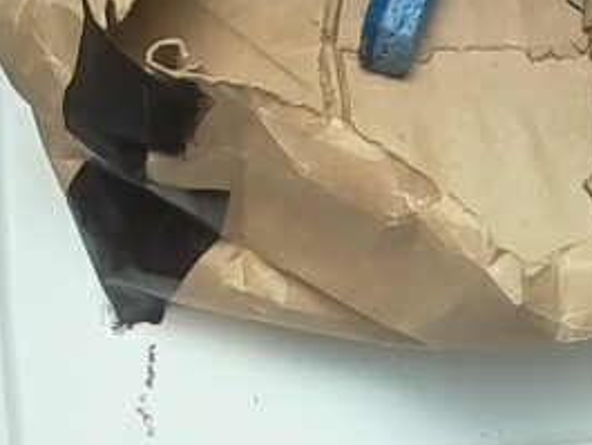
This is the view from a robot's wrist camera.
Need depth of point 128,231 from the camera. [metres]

0.235 metres

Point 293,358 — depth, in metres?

0.289 metres

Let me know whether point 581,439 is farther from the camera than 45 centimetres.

no

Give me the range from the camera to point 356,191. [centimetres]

17.9 centimetres

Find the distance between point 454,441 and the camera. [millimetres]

273 millimetres

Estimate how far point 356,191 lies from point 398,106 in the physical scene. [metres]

0.133 metres

